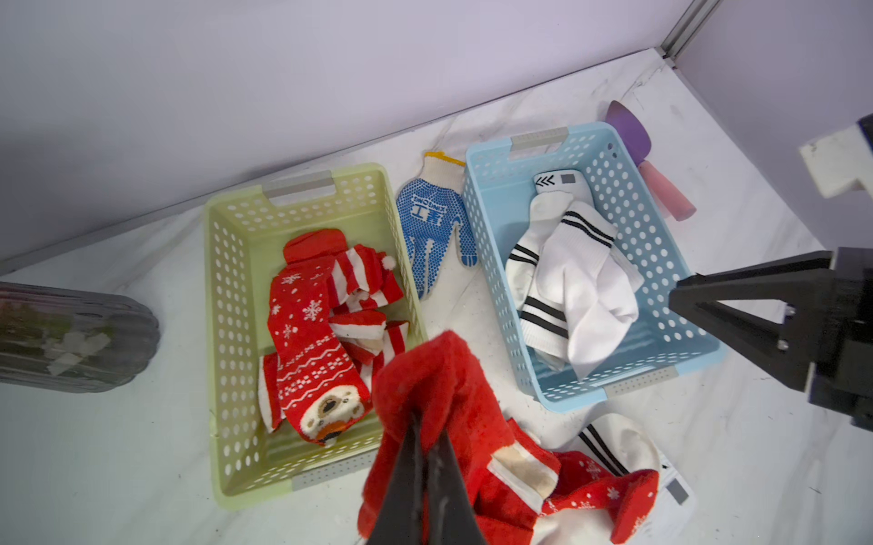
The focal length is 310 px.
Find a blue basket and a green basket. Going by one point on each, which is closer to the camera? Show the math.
Blue basket: pixel (623, 199), depth ≈ 40.5 cm
Green basket: pixel (265, 464), depth ≈ 33.2 cm
Depths: 33.2 < 40.5
Answer: green basket
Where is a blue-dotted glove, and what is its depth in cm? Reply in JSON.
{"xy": [432, 209], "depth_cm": 44.0}
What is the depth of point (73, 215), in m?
0.404
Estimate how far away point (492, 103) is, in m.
0.514
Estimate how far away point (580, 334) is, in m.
0.343
